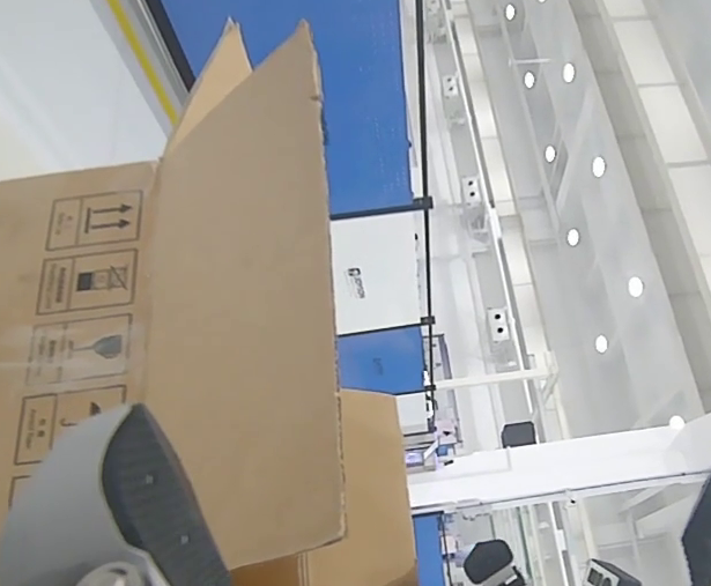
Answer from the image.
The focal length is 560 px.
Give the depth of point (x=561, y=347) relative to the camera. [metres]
Its depth is about 6.73 meters.
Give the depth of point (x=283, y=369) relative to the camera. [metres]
Its depth is about 0.19 meters.
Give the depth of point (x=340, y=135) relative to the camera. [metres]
Its depth is about 2.93 meters.
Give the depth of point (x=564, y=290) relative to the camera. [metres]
Its depth is about 6.97 meters.
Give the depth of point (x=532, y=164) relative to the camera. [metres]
Its depth is about 7.65 meters.
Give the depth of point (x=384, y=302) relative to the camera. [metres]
Its depth is about 4.04 meters.
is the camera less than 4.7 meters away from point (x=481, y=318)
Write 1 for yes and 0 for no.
0
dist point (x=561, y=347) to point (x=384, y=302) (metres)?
Best guess: 3.63 meters.
